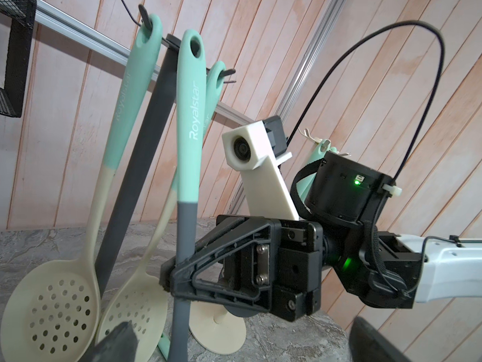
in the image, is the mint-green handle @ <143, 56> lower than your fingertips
no
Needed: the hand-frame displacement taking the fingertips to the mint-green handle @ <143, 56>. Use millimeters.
left: 67mm, up: 99mm and forward: 116mm
